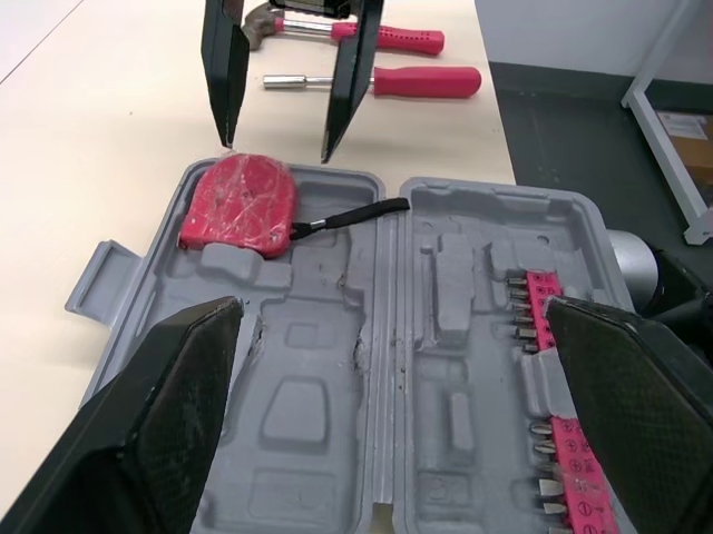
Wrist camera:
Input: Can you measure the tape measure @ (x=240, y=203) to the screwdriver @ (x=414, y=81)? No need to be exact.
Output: 7 in.
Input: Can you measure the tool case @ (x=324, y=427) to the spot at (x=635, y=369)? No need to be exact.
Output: 6 in.
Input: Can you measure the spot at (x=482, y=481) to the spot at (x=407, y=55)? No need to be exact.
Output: 14 in.
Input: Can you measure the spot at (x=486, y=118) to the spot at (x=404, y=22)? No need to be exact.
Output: 6 in.
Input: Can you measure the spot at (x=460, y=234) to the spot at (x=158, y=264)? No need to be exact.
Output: 7 in.
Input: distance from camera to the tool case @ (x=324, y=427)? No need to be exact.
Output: 8 in.
